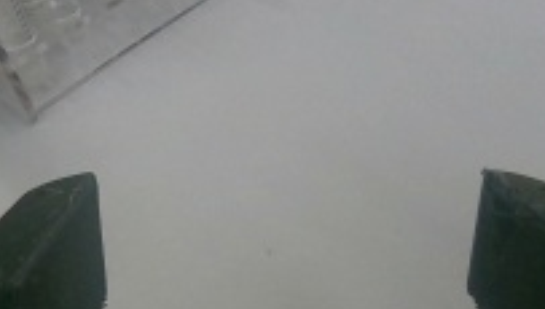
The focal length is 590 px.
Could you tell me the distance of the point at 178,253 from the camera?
0.209 m

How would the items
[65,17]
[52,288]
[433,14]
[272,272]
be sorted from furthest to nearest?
[433,14], [65,17], [272,272], [52,288]

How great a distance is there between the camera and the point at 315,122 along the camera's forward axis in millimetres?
251

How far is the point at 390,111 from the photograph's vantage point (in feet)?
0.830

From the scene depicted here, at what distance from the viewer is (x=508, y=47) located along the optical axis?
0.277m

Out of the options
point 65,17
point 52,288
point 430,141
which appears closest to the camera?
point 52,288

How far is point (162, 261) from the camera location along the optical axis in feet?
0.678

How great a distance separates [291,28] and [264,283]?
5.76 inches

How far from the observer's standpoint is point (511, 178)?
96 mm

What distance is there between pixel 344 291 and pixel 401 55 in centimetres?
12.9

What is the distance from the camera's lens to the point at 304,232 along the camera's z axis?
0.696ft

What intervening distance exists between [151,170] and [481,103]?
5.54 inches

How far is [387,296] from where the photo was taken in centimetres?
19.2

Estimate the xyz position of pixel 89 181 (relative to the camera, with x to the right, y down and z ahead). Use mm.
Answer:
(-31, 5, 97)

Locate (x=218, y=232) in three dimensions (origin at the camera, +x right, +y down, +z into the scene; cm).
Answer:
(-2.0, 2.9, 21.4)

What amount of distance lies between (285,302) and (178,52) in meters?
0.148

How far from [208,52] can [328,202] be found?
10.9cm

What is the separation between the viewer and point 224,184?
0.231 metres

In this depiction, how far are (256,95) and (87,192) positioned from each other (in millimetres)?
175

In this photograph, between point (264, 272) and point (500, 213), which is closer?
point (500, 213)

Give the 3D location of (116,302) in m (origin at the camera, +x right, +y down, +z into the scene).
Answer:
(-0.054, 0.051, 0.196)

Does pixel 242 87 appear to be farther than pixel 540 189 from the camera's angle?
Yes

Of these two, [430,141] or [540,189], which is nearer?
[540,189]
